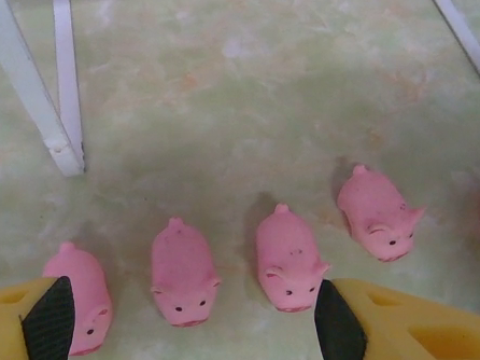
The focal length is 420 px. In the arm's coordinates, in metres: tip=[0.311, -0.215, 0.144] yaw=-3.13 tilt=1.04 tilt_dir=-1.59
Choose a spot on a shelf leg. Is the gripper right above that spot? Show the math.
Shelf leg: at (10, 55)
Spot straight below the gripper: (181, 332)
Gap right in the image ≈ -0.066 m
Gap up in the image ≈ 0.079 m
Image right, in the arm's axes = (cos(yaw), sin(yaw)) = (cos(-3.13), sin(-3.13)) = (-1.000, -0.012)
Image up, in the arm's axes = (-sin(yaw), cos(yaw)) = (0.012, -1.000)
Move = gap right × image right + gap up × image up = -0.066 × (-1.000, -0.012) + 0.079 × (0.012, -1.000) = (0.067, -0.078) m
Goal = tip + move = (0.311, -0.215) + (0.067, -0.078) = (0.378, -0.293) m
Distance to move = √(0.067² + (-0.078)²) = 0.103 m
Lined up (within 0.02 m)? 0.103 ≥ 0.02, so no
